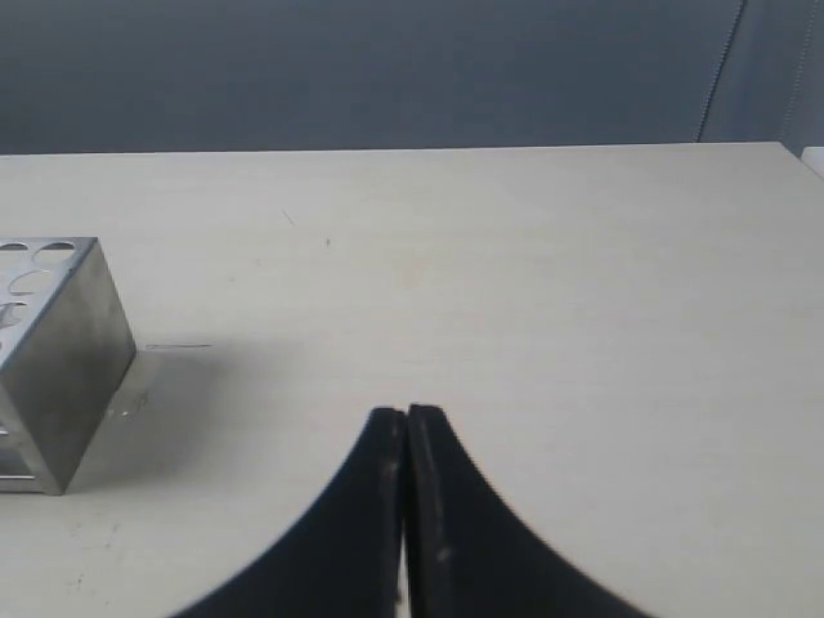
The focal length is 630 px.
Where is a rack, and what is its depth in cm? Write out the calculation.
Position in the image: (58, 353)
Edges: (68, 237), (68, 487)
Size in the image = 487 - 237 = 250 px
Actual size: about 13.1 cm
Distance = focal length * actual size / size in the image = 630 * 13.1 / 250 = 33.0 cm
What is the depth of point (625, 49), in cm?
81.3
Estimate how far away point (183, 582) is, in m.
0.283
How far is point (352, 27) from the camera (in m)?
0.809
